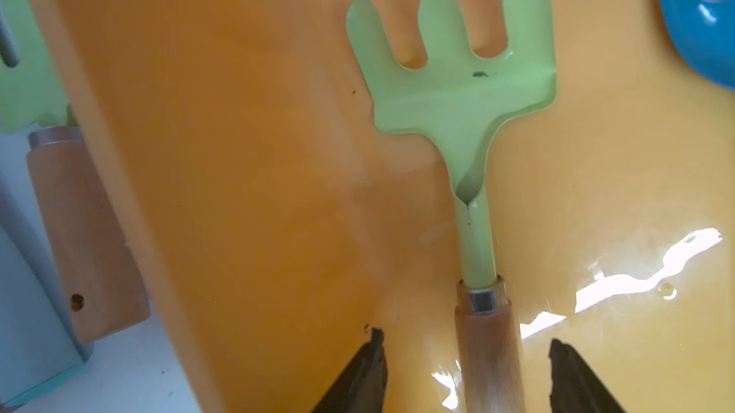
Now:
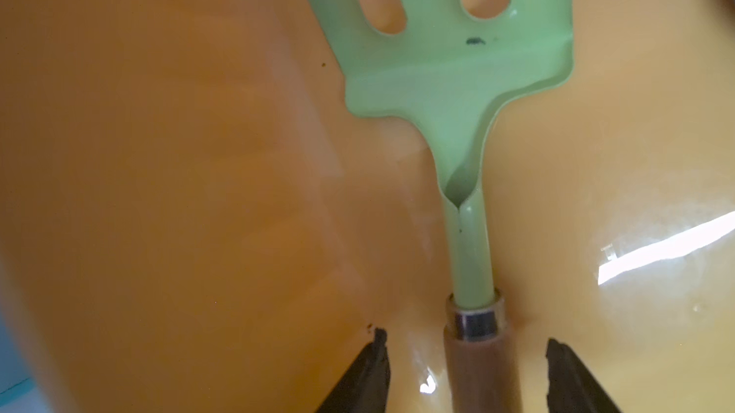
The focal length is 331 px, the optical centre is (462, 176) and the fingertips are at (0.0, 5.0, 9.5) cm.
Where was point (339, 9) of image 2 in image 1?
[374, 50]
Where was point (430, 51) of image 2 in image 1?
[444, 82]
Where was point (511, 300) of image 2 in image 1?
[510, 287]
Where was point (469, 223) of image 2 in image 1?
[476, 218]
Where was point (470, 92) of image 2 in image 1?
[476, 114]
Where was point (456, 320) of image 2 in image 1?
[466, 299]
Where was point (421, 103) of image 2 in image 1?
[436, 123]
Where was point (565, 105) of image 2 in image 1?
[551, 124]
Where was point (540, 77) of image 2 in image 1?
[531, 102]
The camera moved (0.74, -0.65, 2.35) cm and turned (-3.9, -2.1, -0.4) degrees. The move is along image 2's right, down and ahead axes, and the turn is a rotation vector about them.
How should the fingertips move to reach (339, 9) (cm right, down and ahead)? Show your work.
Match in image 1: (374, 50)
Lens distortion: small
Corrected for the turn = (374, 50) rotated by (3.9, 2.1, 0.4) degrees = (386, 24)
Shift in x = 386 − 339 = 47 px
Pixels from centre = 386 − 462 = -76 px
Depth = (focal length × move right − pixels from centre × move ahead) ÷ shift = (331 × 0.74 − (-76) × 2.35) ÷ 47 = (244.94 − (-178.6)) ÷ 47 = 423.54 ÷ 47 = 9.0 cm
Right of the camera ≈ -3.4 cm
Down from the camera ≈ -4.3 cm
Offset = (right, down, depth) − fingertips = (-3.4, -4.3, 9.0) − (0.0, 5.0, 9.5) = (-3.4, -9.3, -0.5) cm
Between the fingers? no
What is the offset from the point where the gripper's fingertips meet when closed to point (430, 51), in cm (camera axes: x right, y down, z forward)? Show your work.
Match in image 1: (444, 82)
Lens distortion: small
Corrected for the turn = (444, 82) rotated by (3.9, 2.1, 0.4) degrees = (457, 57)
Shift in x = 457 − 430 = 27 px
Pixels from centre = 457 − 462 = -5 px
Depth = (focal length × move right − pixels from centre × move ahead) ÷ shift = (331 × 0.74 − (-5) × 2.35) ÷ 27 = (244.94 − (-11.75)) ÷ 27 = 256.69 ÷ 27 = 9.5 cm
Right of the camera ≈ -0.9 cm
Down from the camera ≈ -3.4 cm
Offset = (right, down, depth) − fingertips = (-0.9, -3.4, 9.5) − (0.0, 5.0, 9.5) = (-0.9, -8.4, 0.0) cm
Between the fingers? no
